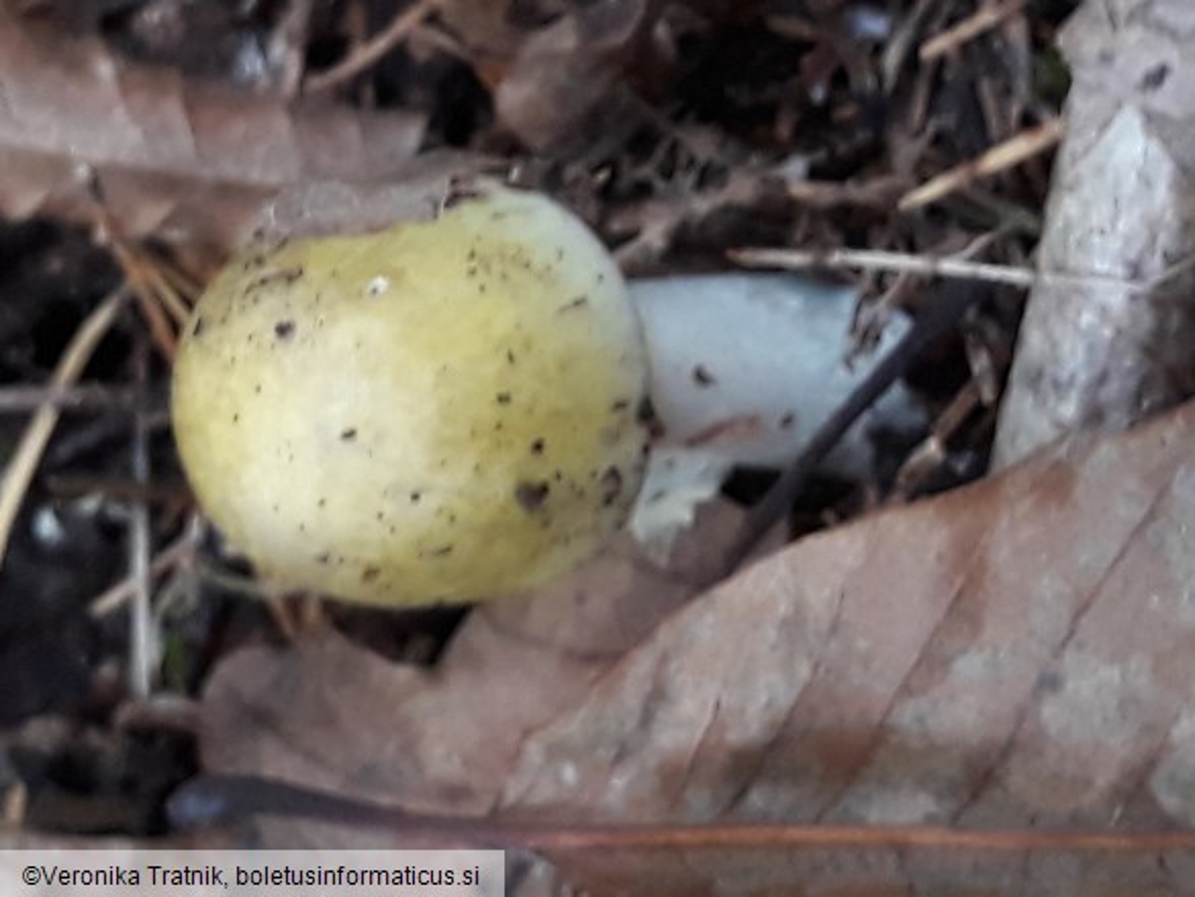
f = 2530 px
Camera distance of the dry grass blade at pixel (985, 164) in metres?
approx. 0.201 m
Estimate the camera's range to point (977, 417). (Unit: metres)
approx. 0.204 m
The white mushroom stem is how far from the camera in metres?
approx. 0.208 m
Where along the depth axis is the dried brown leaf at pixel (442, 705), counting from the camera in metres?
approx. 0.203 m
Can you measure the mushroom at pixel (485, 397) to the small stick at pixel (141, 552) in metres?
approx. 0.050 m
how far away is the small stick at pixel (141, 552) from the camera in this shot
(Unit: metres)
approx. 0.214 m
